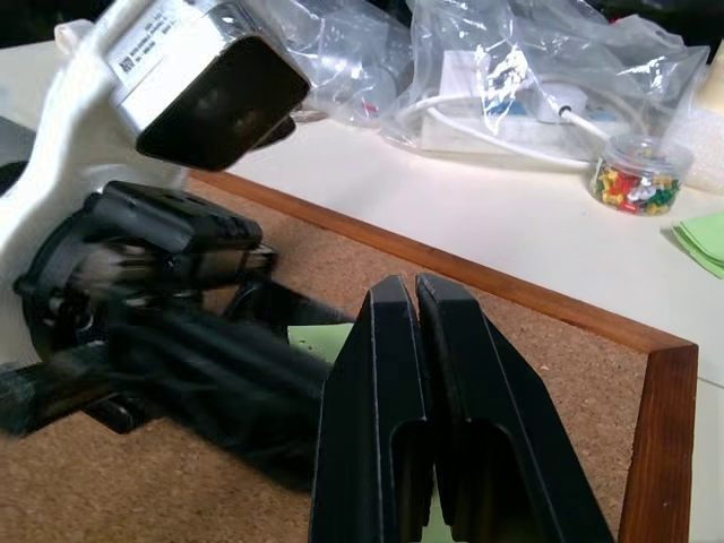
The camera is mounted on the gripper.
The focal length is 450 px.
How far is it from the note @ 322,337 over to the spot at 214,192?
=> 212 mm
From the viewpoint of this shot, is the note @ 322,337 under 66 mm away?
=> No
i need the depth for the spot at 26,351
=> 114 mm
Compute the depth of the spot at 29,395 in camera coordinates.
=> 86 mm
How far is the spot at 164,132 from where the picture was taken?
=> 110 mm
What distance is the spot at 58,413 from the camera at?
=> 91 mm
